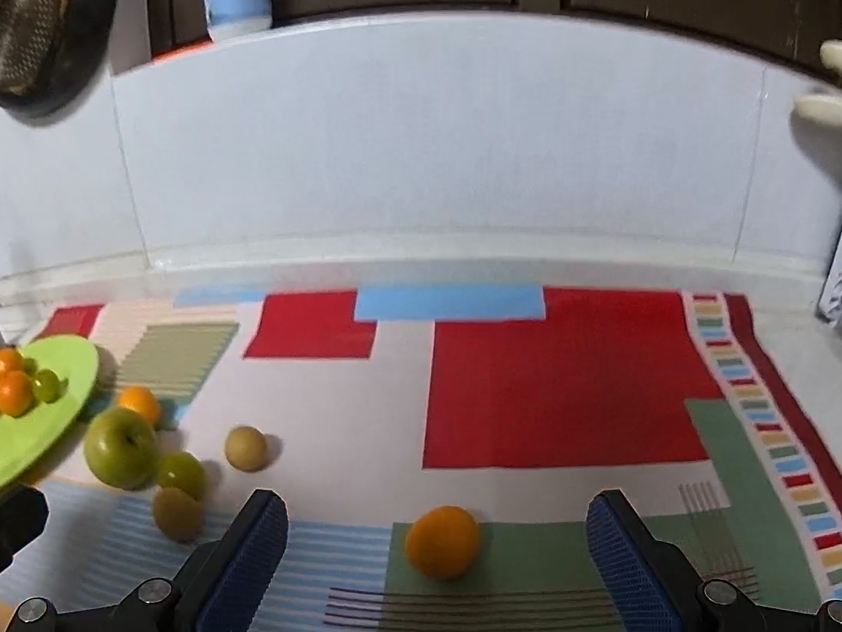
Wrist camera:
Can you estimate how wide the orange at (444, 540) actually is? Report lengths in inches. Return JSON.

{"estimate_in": 1.2}

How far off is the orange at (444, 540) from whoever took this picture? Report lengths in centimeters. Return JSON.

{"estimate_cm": 19.4}

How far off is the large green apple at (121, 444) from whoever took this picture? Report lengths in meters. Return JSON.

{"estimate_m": 0.224}

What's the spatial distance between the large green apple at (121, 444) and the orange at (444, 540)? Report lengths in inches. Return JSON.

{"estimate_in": 7.4}

